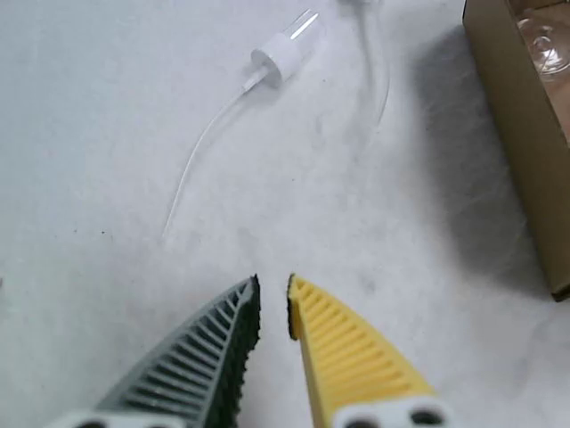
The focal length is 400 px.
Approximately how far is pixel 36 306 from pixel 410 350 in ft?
0.60

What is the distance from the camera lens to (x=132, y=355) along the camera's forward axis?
0.18 m

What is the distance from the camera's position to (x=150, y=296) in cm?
19.5

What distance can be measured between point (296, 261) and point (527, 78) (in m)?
0.12

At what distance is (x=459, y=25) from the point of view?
0.23m

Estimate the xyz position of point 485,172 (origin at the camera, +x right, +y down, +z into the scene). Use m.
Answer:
(0.092, -0.020, 0.186)

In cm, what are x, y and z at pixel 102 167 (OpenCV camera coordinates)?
(-10.7, -2.8, 23.7)

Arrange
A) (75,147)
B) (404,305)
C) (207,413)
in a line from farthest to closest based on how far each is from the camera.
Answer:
(75,147)
(404,305)
(207,413)

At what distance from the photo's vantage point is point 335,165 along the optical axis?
20.4 centimetres

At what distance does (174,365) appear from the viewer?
95 mm

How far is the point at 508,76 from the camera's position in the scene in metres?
0.18

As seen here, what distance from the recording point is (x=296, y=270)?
185 millimetres

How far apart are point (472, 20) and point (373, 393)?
20.4 centimetres

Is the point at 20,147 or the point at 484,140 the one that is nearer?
the point at 484,140

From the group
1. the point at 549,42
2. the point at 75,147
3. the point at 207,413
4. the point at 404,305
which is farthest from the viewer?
the point at 75,147

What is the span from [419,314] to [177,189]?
0.14 metres

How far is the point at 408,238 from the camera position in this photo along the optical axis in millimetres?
180

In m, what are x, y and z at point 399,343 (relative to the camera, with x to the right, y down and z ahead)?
(0.046, 0.052, 0.163)

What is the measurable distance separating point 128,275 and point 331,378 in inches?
5.67

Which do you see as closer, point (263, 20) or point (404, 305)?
point (404, 305)

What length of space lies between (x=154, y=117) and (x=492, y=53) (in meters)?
0.19

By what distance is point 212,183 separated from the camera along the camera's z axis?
21.5cm

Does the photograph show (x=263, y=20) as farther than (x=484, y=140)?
Yes
